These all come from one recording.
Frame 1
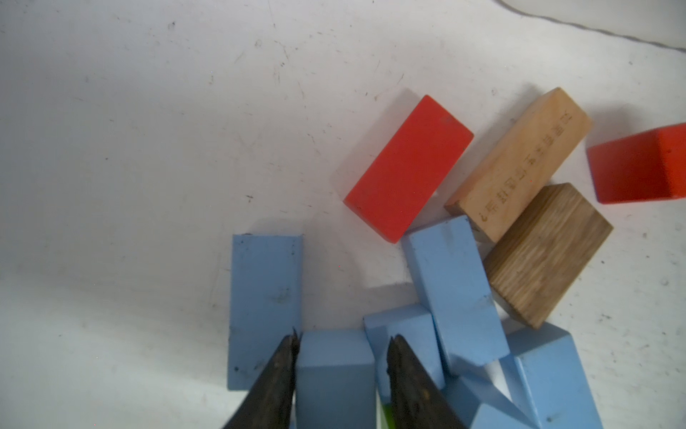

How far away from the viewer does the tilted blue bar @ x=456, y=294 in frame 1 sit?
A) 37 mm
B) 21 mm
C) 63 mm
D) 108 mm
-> D
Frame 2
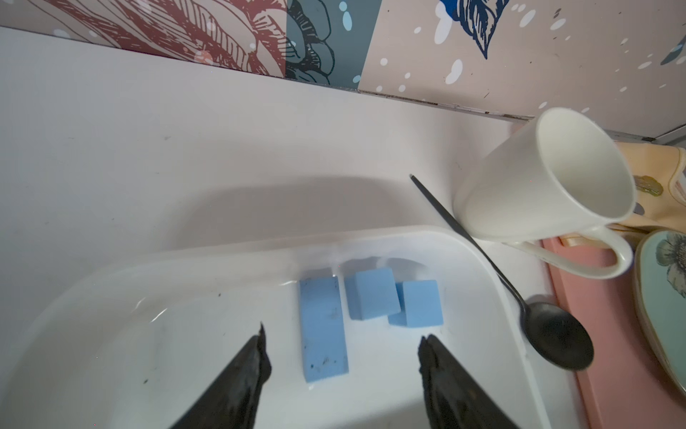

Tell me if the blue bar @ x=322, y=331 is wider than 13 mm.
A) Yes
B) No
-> A
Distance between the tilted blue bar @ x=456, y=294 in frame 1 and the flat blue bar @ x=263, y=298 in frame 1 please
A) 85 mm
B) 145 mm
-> A
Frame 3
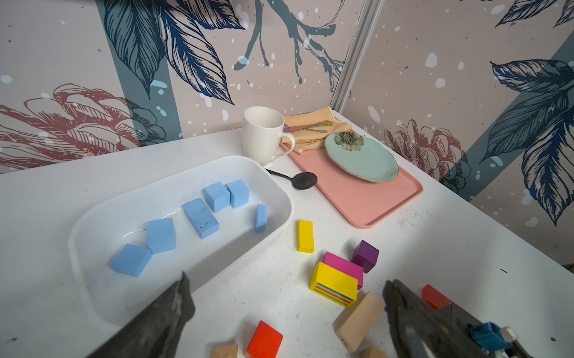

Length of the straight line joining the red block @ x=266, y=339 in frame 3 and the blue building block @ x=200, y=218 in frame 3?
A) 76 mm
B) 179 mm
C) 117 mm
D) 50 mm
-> B
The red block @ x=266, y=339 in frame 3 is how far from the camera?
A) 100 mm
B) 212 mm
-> B
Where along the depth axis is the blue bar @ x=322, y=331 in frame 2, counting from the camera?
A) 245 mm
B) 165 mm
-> B
